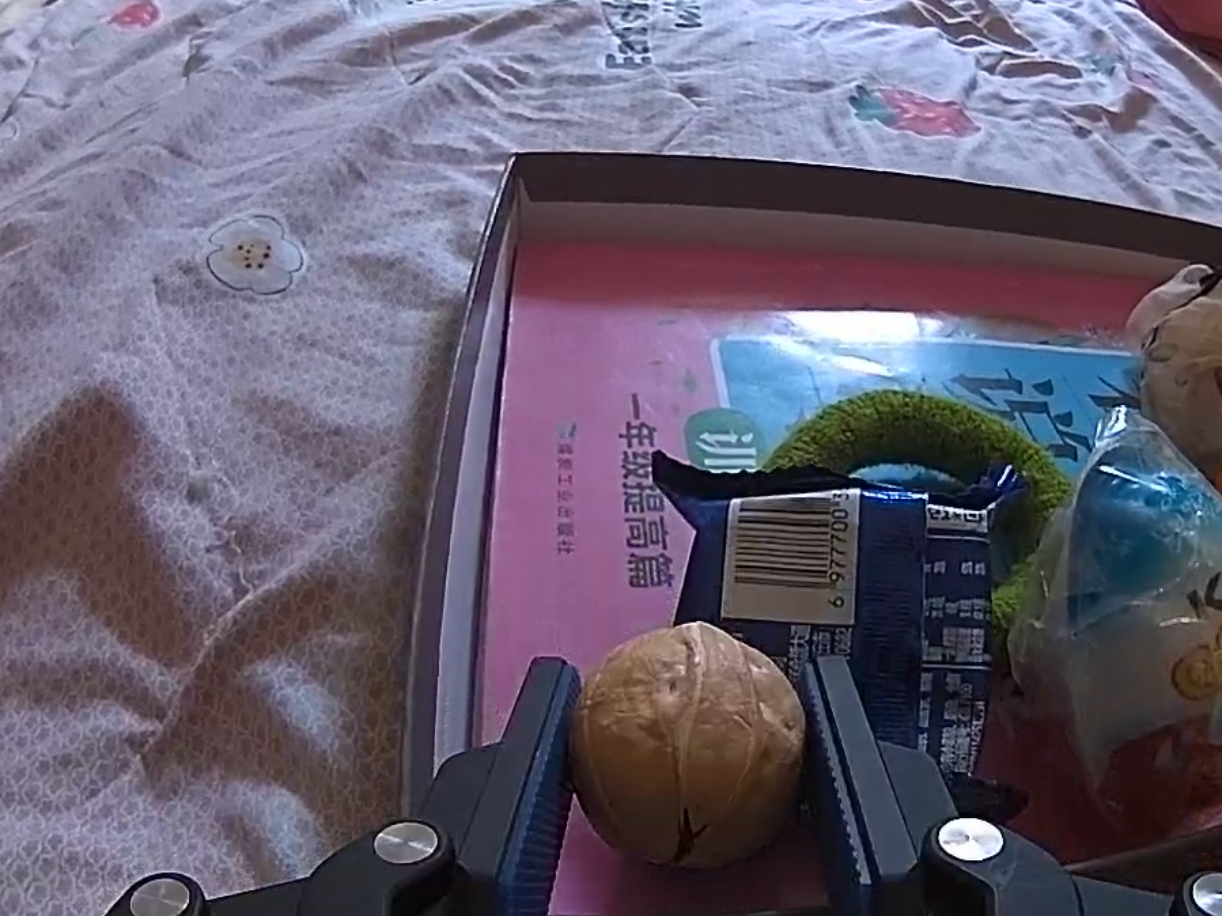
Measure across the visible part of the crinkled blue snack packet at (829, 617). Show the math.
True size ≈ 5.1 cm
Endpoints: (675, 611), (988, 624)
Size in pixels = sqrt((988 - 675)^2 + (624 - 611)^2) = 313 px
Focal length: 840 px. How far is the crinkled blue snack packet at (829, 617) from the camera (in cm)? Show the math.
Depth = focal length * true size / size in pixels = 840 * 5.1 / 313 = 13.7 cm
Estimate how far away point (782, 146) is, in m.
0.339
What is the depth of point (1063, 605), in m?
0.118
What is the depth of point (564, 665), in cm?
11.6
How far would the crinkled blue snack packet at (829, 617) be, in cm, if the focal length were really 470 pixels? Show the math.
Depth = focal length * true size / size in pixels = 470 * 5.1 / 313 = 7.7 cm
